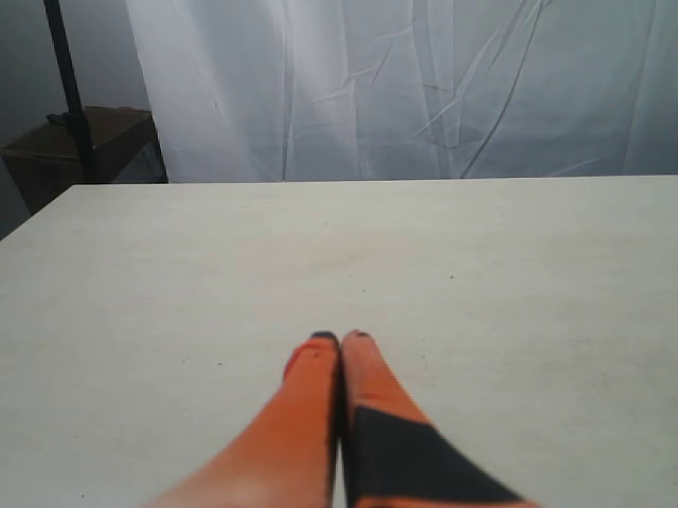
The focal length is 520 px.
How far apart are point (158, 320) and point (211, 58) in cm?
44.4

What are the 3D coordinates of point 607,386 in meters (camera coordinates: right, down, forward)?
(0.186, 0.108, 0.363)

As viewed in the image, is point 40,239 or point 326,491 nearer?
point 326,491

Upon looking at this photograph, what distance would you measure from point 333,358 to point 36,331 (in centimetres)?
42.1

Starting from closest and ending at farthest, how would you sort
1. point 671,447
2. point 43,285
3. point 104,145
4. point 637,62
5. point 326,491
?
point 326,491
point 671,447
point 43,285
point 637,62
point 104,145

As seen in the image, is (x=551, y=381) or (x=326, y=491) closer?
(x=326, y=491)

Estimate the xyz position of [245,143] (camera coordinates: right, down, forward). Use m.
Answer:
(-0.144, -0.136, 0.809)

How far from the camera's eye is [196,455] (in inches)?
12.80

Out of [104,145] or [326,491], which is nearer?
[326,491]

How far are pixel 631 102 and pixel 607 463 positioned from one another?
0.615 meters

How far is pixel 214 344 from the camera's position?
0.415 metres

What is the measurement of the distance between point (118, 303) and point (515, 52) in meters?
0.614

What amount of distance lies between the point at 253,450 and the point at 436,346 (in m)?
0.349

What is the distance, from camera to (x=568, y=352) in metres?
0.394

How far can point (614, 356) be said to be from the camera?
1.276 ft

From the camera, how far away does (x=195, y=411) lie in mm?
357

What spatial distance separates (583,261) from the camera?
504mm

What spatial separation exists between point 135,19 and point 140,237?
338 millimetres

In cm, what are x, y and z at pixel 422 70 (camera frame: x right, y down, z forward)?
(12.3, -23.4, 76.4)

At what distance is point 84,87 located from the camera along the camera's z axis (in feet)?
3.047

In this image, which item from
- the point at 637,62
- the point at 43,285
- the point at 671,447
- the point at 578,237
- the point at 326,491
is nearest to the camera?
the point at 326,491

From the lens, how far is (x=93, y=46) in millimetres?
888

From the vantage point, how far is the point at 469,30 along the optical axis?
736mm
